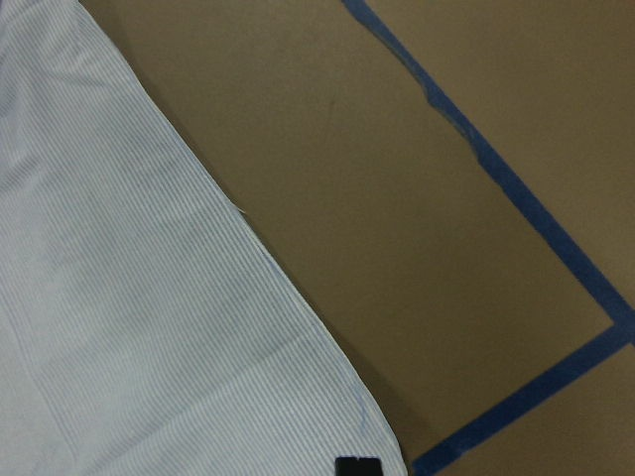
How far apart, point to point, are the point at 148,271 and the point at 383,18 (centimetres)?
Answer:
Approx. 19.0 centimetres.
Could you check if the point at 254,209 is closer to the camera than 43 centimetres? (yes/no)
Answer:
Yes.
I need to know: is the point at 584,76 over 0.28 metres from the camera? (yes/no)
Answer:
No.
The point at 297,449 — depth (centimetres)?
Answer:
Approx. 22.7 centimetres.
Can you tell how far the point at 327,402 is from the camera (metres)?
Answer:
Approx. 0.227 metres.
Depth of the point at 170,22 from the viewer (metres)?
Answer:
Approx. 0.278 metres.
